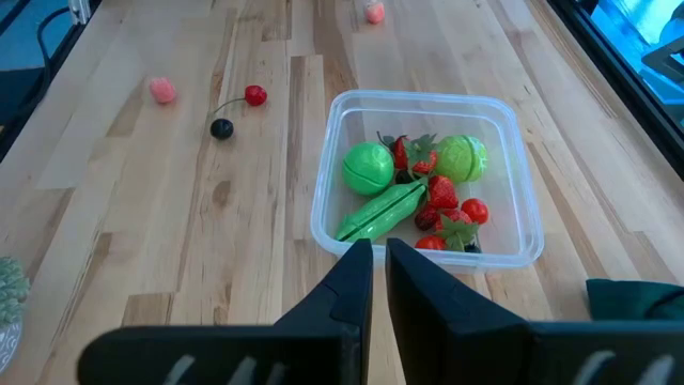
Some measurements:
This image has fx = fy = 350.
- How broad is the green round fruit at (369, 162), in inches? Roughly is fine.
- 2 inches.
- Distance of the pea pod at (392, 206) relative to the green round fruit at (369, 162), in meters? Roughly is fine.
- 0.05 meters.
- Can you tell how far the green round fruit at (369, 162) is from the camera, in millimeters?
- 361 millimeters.
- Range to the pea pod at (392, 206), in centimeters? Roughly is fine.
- 34 centimeters.
